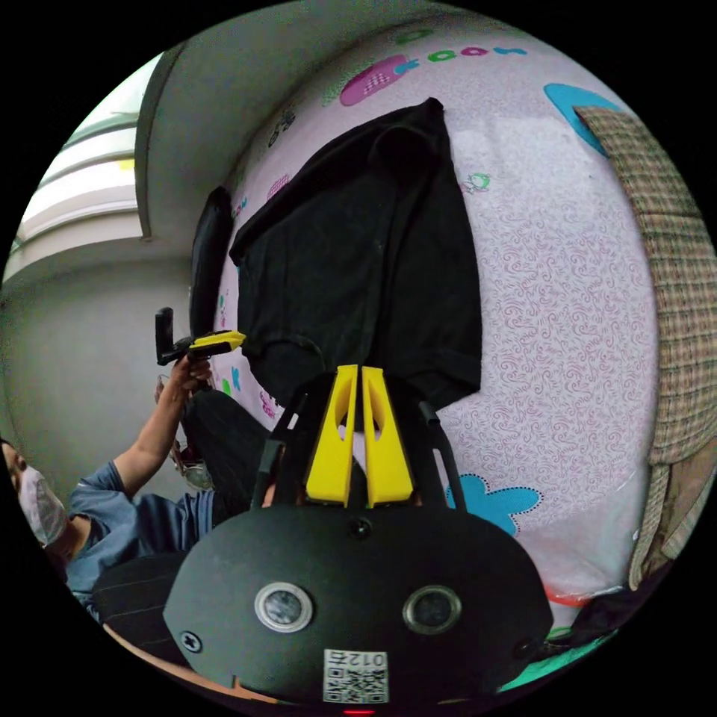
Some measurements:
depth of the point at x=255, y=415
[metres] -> 0.426 metres
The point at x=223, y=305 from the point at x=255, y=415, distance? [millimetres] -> 339 millimetres
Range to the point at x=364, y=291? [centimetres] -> 17.4 centimetres
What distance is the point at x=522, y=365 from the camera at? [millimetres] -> 104 millimetres
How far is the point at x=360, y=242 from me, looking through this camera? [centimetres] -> 16.8 centimetres
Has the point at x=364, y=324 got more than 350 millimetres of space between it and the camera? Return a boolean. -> false
